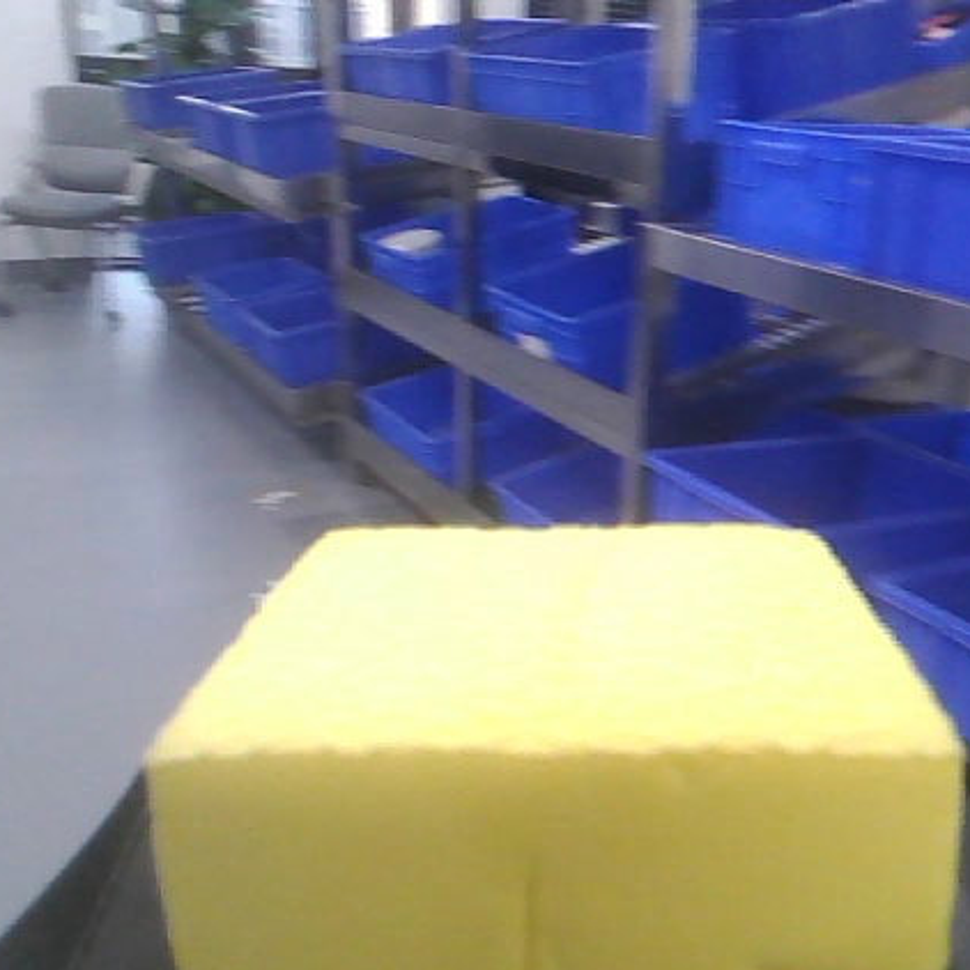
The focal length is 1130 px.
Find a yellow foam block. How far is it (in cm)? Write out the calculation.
Location: (555, 807)
Opposite edges: (150, 813), (961, 813)
Size in pixels = 961 − 150 = 811 px
Actual size ≈ 5.5 cm
Distance = focal length × actual size ÷ size in pixels = 1130 × 5.5 ÷ 811 = 7.7 cm
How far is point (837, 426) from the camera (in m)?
1.853
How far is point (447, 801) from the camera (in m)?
0.075
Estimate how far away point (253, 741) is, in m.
0.076
